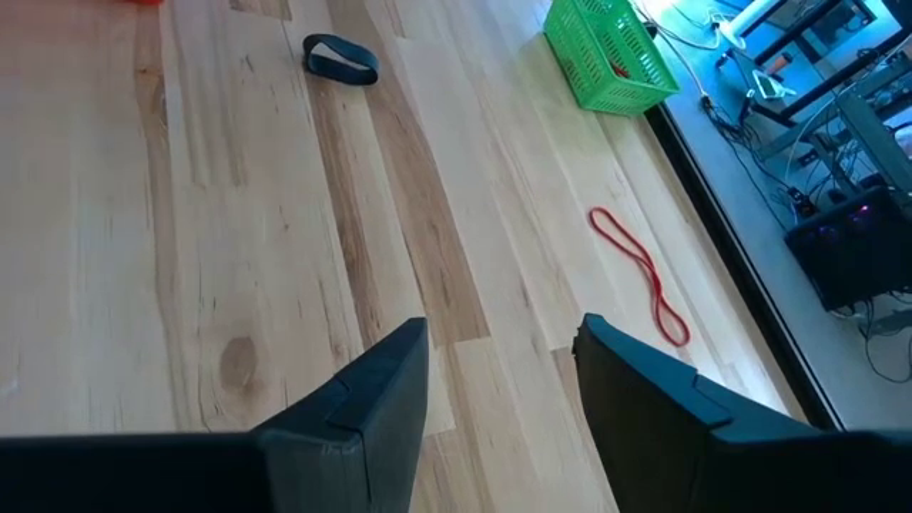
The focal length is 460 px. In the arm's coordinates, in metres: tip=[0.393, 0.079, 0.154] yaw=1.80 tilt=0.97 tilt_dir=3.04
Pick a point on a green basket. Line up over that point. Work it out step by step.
Green basket: pixel (587, 42)
Going straight down, the gripper lands at: (347, 440)
Offset right in the image ~ 0.186 m
Offset up in the image ~ 0.391 m
Image right, in the arm's axes = (cos(yaw), sin(yaw)) = (cos(1.80), sin(1.80)) = (-0.227, 0.974)
Image up, in the arm's axes = (-sin(yaw), cos(yaw)) = (-0.974, -0.227)
Move = offset right * image right + offset up * image up = 0.186 * (-0.227, 0.974) + 0.391 * (-0.974, -0.227) = (-0.423, 0.092) m
Goal = tip + move = (0.393, 0.079) + (-0.423, 0.092) = (-0.030, 0.171) m
Distance to move = sqrt((-0.423)**2 + 0.092**2) = 0.433 m
Already lined up (within 0.02 m)? 0.433 >= 0.02, so no
